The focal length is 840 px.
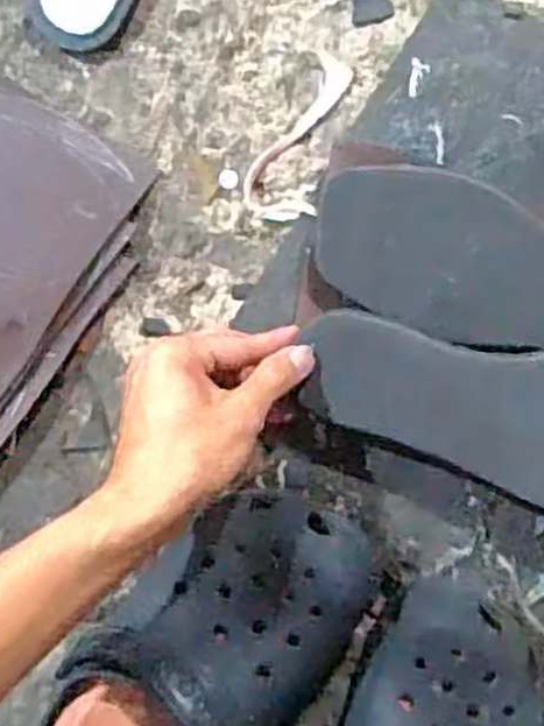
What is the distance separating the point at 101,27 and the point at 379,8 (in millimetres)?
177

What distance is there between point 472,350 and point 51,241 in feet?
0.853

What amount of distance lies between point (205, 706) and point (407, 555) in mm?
137

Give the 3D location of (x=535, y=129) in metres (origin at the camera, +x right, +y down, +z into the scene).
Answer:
(0.153, -0.136, 0.473)

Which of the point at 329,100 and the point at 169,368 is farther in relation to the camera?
the point at 329,100

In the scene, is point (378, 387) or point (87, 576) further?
point (378, 387)

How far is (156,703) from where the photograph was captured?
1.558 ft

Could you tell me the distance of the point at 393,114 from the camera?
0.489 meters

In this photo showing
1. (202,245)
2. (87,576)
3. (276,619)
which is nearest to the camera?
(87,576)

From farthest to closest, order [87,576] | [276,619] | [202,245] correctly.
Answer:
[202,245]
[276,619]
[87,576]

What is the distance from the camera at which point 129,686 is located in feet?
1.583

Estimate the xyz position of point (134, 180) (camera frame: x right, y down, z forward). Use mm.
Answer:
(-87, -115, 515)

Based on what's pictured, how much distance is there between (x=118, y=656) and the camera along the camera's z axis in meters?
0.490

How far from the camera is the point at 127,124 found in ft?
1.707

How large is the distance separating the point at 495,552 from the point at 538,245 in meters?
0.178

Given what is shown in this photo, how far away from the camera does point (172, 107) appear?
515mm

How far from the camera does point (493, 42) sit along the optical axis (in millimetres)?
477

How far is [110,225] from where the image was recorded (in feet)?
1.684

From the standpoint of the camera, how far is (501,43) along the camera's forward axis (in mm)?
476

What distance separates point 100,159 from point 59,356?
125 millimetres

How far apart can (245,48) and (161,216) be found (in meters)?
0.119

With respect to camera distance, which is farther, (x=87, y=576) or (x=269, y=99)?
(x=269, y=99)

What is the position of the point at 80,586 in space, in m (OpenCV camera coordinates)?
(-0.086, 0.098, 0.398)
